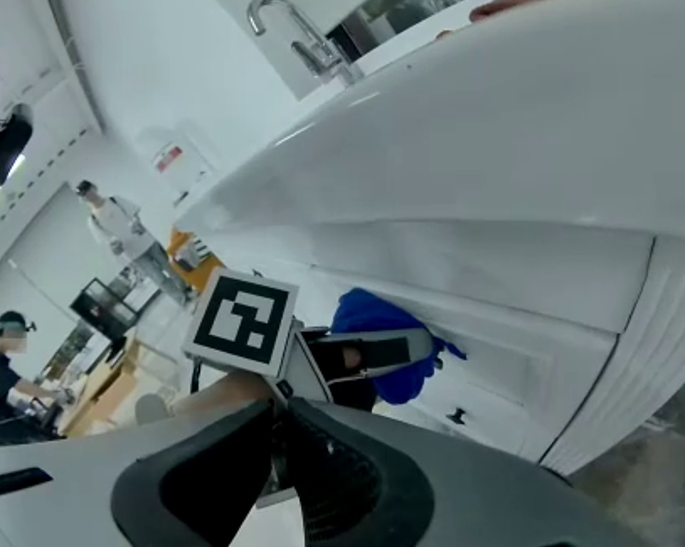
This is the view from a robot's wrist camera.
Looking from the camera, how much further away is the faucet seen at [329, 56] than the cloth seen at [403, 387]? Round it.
22cm.
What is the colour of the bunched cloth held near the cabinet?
The bunched cloth is blue.
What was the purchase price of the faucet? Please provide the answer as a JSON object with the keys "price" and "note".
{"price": null, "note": "The purchase price of the faucet cannot be determined from the photo."}
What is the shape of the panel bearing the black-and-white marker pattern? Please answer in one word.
Square
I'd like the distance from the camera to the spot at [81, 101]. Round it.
173cm.
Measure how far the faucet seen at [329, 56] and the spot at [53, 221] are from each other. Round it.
493cm.
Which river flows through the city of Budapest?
The Danube flows through Budapest.
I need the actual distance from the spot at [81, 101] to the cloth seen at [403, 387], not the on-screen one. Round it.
415cm.
